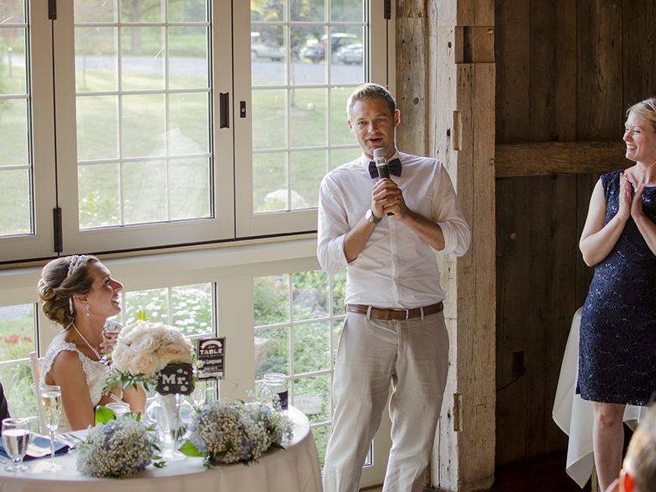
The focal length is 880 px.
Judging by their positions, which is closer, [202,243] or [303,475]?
[303,475]

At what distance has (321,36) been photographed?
13.4ft

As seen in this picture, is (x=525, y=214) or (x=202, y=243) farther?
(x=525, y=214)

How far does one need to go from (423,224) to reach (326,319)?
112cm

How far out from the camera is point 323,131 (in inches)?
163

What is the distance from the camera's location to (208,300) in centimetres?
388

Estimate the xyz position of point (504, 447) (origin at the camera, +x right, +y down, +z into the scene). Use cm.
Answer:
(92, 105, 464)

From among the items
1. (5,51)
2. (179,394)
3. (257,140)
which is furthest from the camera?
(257,140)

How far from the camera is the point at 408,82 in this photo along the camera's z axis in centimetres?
424

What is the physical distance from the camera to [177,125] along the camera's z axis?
3.74 metres

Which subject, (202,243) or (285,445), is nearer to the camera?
(285,445)

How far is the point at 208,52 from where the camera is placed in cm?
377

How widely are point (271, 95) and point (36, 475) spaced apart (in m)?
2.19

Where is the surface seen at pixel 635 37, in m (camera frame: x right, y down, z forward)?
(1.66, -1.12, 4.81)

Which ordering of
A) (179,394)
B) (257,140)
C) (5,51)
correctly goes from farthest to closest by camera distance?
(257,140)
(5,51)
(179,394)

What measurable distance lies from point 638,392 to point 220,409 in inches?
72.1

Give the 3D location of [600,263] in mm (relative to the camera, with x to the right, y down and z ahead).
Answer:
(1084, 71, 3541)

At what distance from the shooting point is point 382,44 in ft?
13.9

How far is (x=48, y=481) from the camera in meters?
2.22

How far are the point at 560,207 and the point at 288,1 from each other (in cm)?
181

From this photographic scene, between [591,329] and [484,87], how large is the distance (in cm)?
122

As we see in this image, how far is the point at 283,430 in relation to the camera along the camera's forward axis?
2.47 metres

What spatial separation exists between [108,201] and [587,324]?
78.9 inches
